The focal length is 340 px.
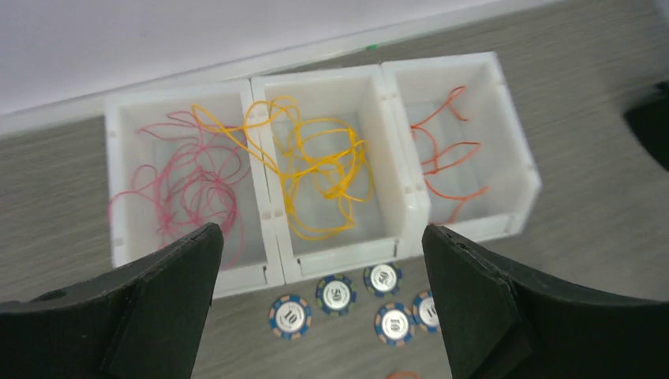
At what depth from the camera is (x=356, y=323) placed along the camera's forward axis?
337mm

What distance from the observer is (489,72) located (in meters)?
0.34

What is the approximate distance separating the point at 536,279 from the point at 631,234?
1.414ft

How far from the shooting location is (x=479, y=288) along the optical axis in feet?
0.32

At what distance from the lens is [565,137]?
0.42 metres

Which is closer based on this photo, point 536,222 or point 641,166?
point 536,222

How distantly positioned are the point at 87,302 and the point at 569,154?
487 mm

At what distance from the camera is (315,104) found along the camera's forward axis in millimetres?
352

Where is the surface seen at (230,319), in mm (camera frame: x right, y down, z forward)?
(-99, 123, 325)

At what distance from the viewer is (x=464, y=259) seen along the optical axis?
107 millimetres

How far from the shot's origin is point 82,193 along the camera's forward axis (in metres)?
0.34

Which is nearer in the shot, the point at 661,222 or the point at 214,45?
the point at 214,45

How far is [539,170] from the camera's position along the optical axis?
403 millimetres

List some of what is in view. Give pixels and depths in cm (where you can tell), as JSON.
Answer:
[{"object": "orange cable", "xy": [442, 154]}, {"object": "yellow cable", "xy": [319, 169]}, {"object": "white three-compartment bin", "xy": [263, 205], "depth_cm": 27.7}, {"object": "pink cable", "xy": [185, 185]}]

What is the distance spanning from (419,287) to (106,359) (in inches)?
12.61

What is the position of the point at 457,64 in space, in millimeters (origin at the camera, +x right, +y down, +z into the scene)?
(122, -125, 336)

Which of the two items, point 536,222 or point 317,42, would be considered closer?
point 536,222

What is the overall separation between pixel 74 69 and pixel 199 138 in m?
0.14
